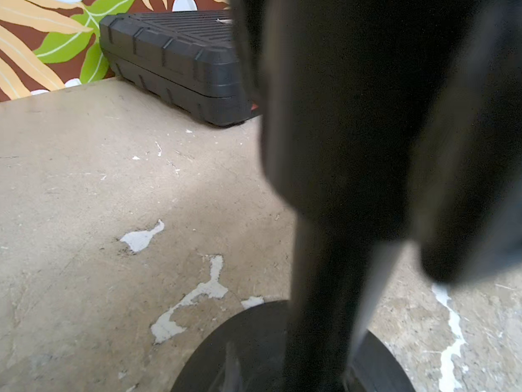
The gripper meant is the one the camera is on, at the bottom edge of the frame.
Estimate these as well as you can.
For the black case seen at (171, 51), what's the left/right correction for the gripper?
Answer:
left by 13.3 cm
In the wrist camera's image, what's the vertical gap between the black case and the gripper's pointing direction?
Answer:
up by 9.8 cm
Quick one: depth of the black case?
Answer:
31.7 cm
